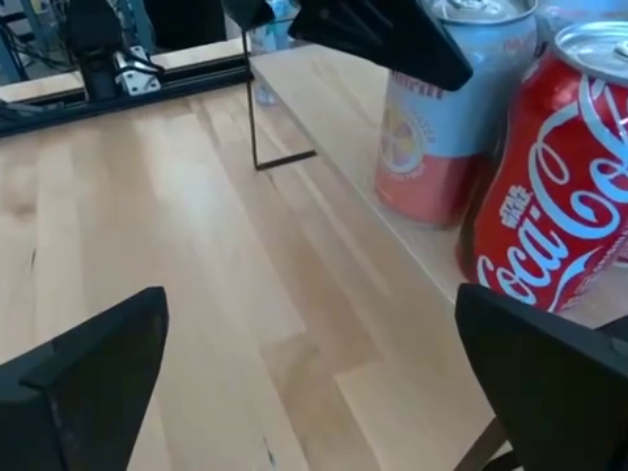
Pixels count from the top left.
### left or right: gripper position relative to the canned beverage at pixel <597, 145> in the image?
left

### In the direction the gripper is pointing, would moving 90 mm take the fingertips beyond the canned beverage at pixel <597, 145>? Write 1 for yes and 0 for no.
1

